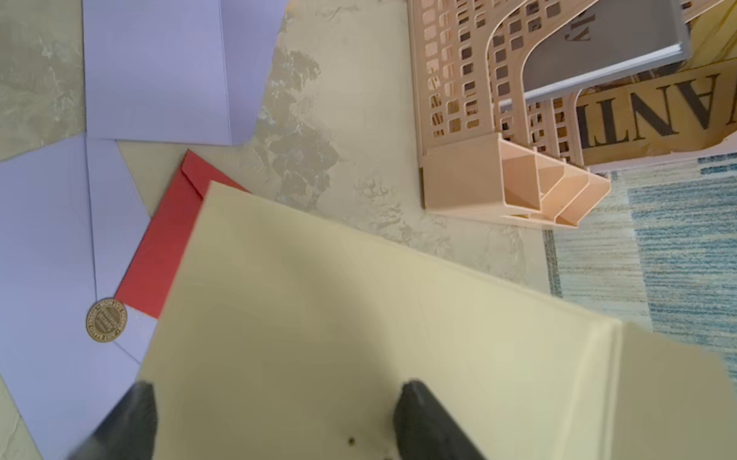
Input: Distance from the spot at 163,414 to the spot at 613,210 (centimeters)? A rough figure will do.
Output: 77 cm.
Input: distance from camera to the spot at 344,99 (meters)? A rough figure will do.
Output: 0.41 m.
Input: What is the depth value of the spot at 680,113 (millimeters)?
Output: 564 mm.
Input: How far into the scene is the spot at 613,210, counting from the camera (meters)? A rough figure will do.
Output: 0.73 m.
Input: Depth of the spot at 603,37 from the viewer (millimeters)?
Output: 474 mm.
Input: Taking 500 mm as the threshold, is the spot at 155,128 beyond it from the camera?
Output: No.
